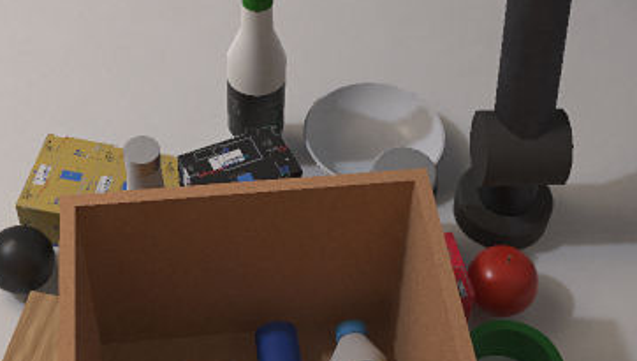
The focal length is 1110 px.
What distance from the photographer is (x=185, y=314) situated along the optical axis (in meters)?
1.025

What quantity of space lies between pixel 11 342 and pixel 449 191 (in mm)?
479

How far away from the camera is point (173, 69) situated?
1.278 metres

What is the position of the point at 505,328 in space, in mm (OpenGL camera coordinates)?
(172, -136, -1030)

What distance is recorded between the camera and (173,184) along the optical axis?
1098 mm

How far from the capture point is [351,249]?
0.978m

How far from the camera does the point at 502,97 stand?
1.044m

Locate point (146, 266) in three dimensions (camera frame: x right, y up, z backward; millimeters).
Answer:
(-149, -75, -956)

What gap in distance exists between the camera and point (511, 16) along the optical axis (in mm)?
1004

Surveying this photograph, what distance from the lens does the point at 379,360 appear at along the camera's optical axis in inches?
39.30

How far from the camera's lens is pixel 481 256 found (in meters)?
1.072

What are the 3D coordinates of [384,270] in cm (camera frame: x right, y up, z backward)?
(6.0, -8.2, -101.2)

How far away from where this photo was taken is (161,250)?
0.940m
